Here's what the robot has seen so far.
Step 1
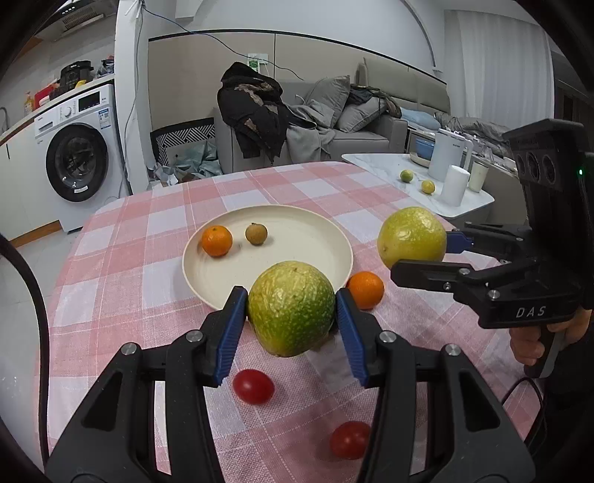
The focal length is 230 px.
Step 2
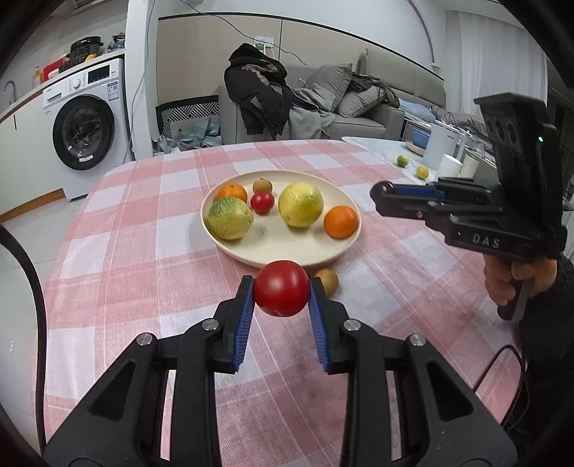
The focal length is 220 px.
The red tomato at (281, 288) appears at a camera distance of 4.2 inches.
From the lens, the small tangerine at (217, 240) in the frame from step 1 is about 10.3 inches away.
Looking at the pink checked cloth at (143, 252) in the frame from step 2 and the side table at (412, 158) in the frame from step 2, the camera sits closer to the pink checked cloth.
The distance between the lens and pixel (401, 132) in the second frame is 59.1 inches.
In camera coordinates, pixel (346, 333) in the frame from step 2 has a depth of 2.8 inches.
